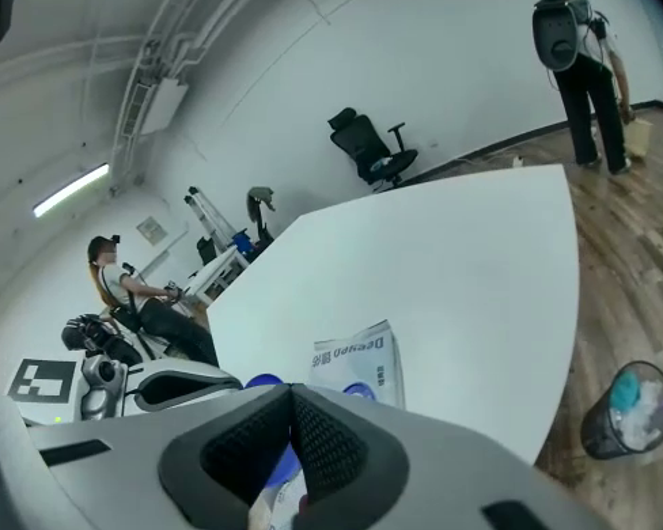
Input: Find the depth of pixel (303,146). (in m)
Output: 2.35
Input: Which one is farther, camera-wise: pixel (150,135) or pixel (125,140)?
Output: pixel (150,135)
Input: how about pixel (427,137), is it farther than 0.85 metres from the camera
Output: Yep
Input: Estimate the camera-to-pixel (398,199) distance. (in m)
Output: 0.51
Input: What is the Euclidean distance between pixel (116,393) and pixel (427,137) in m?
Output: 2.78
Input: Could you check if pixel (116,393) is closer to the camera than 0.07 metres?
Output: Nope
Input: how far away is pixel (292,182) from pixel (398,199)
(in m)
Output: 2.47
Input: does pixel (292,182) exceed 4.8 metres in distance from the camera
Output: Nope
